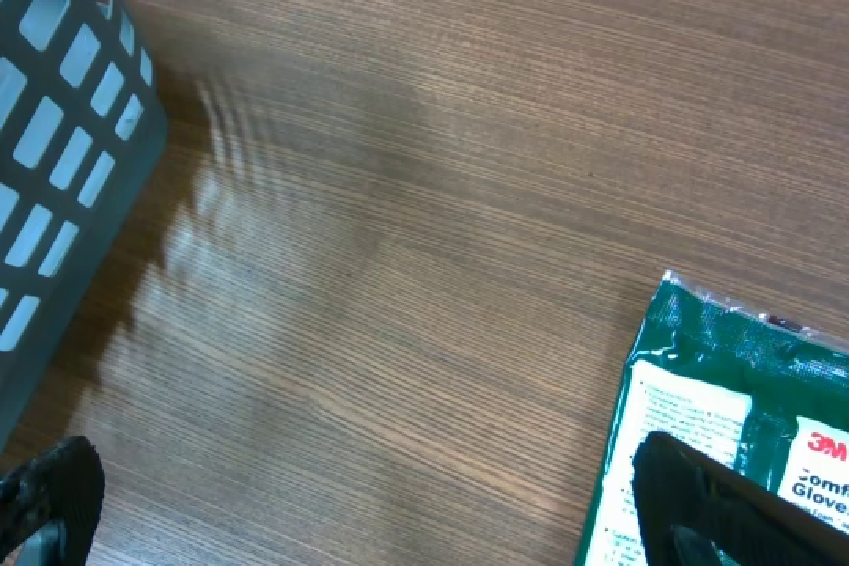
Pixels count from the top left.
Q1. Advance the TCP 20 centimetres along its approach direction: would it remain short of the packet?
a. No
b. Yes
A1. a

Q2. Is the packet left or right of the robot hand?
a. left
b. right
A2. b

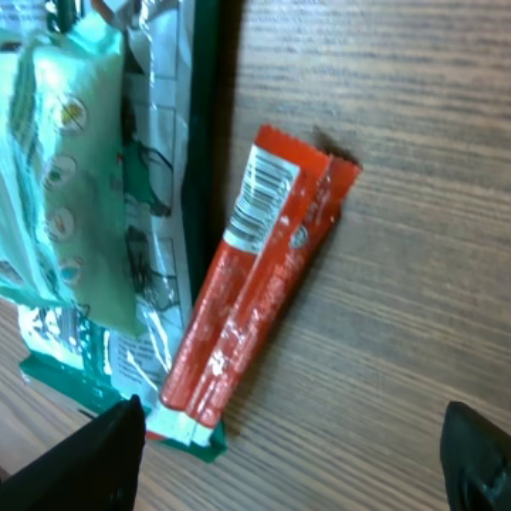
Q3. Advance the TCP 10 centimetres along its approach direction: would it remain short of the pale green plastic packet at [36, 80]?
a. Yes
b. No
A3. b

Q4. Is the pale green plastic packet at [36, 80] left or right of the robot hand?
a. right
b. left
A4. b

